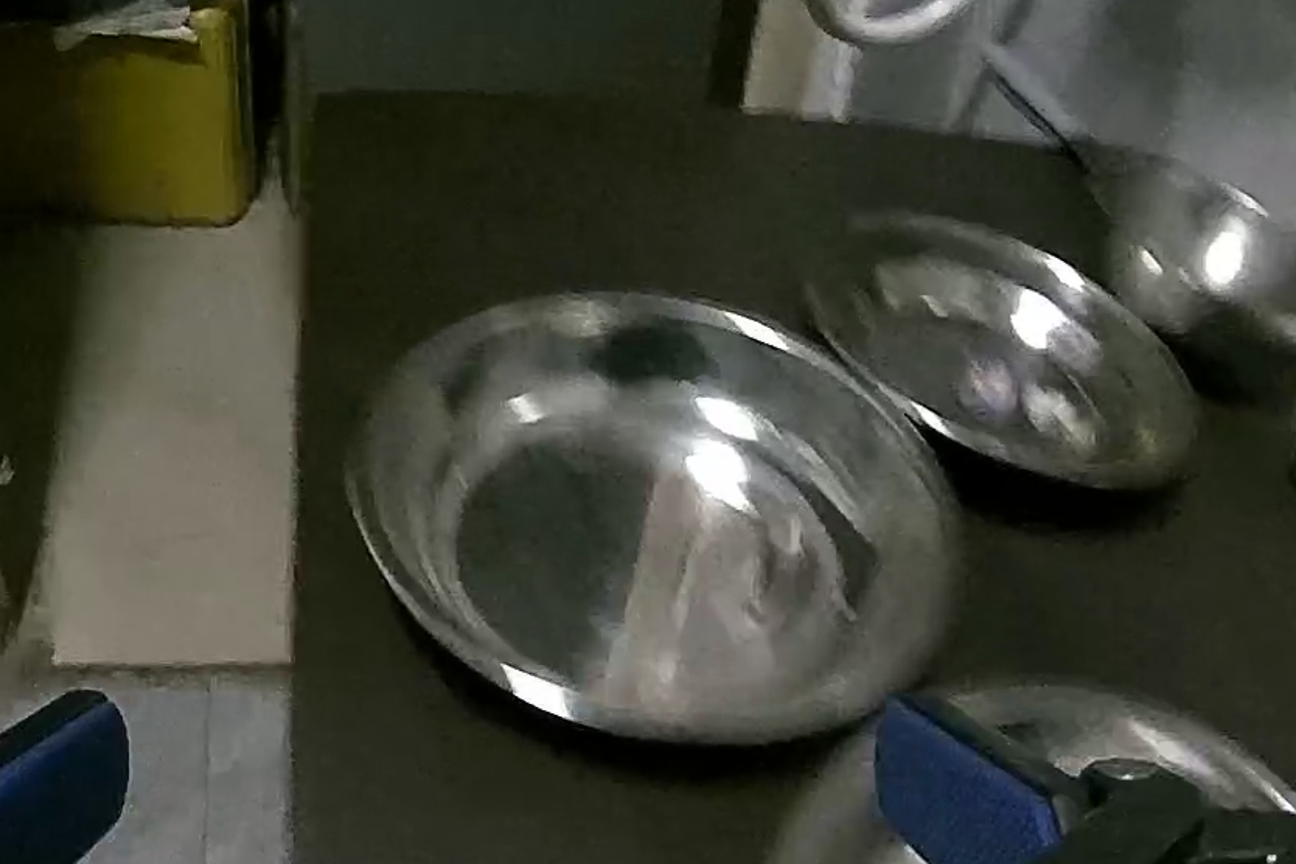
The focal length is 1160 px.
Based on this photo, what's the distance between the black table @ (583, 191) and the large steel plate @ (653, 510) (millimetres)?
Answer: The actual distance between the black table @ (583, 191) and the large steel plate @ (653, 510) is close to 190 millimeters.
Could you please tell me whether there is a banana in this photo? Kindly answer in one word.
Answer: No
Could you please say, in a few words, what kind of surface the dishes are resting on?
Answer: A dark, flat tabletop
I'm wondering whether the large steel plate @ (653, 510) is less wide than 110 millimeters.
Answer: Nope.
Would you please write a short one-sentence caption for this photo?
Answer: Shiny metal dishes rest on a dark surface in front of a gripper with blue pads.
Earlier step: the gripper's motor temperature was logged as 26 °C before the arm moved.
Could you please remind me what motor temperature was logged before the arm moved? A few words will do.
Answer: 26 °C
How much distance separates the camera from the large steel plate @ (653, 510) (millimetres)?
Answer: Looking through the camera, the large steel plate @ (653, 510) is about 341 millimeters away.
